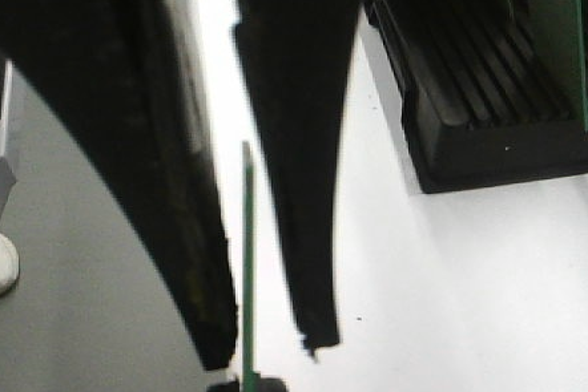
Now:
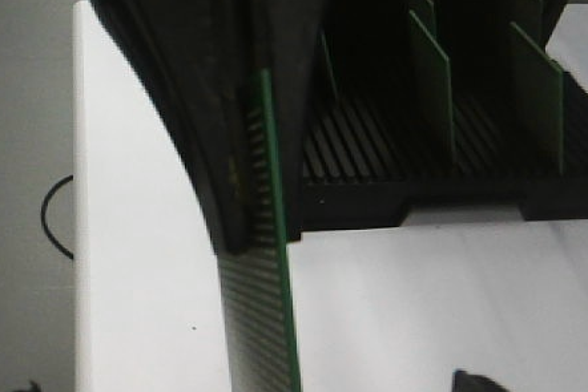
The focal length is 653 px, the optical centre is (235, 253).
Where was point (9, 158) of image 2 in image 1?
hidden
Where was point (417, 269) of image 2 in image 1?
out of view
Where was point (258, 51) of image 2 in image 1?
moved
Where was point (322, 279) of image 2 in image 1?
[513, 246]
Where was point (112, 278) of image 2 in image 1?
[257, 263]
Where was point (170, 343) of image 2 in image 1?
hidden
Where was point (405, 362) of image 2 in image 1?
out of view
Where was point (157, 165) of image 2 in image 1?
hidden
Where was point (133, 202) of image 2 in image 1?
hidden
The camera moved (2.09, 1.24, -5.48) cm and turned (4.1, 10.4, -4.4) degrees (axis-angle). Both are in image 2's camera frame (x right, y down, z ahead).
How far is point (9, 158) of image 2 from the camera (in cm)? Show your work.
Match in image 1: hidden, so can't triangulate
Estimated depth ≈ 141.6 cm
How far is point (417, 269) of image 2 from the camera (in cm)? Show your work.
Match in image 1: out of view, so can't triangulate
Estimated depth ≈ 39.6 cm
